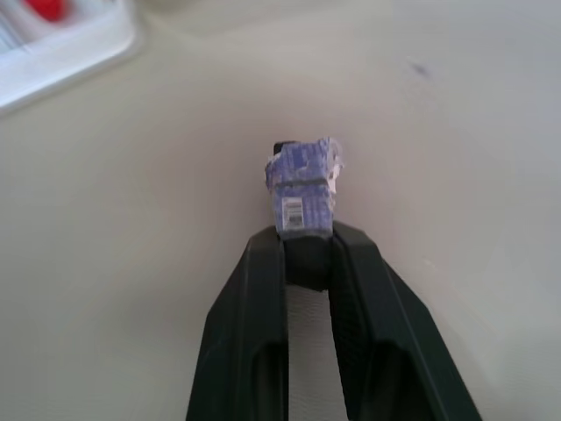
How far does the block at (302, 189) lie from the point of view of this shot?
=> about 9.1cm
How wide does the hand have to open to take the block at (302, 189)?
=> about 1.8cm
